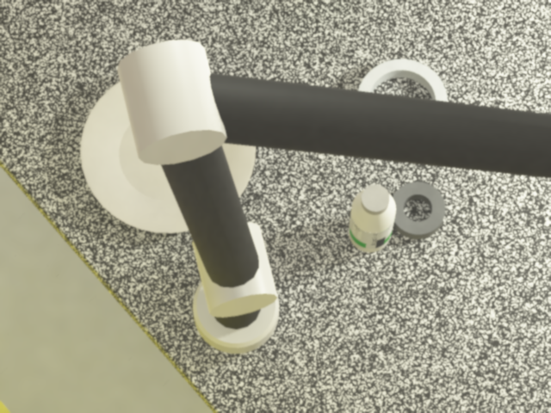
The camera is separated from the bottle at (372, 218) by two hundred thirty-nine centimetres.
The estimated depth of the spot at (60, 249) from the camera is three hundred twenty-one centimetres.
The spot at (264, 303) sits two hundred thirty centimetres from the camera.
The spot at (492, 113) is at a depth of one hundred eighty-eight centimetres.
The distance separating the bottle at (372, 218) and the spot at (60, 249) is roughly ninety-two centimetres.
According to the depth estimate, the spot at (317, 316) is two hundred forty-six centimetres from the camera.
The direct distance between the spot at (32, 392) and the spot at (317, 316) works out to eighty centimetres.
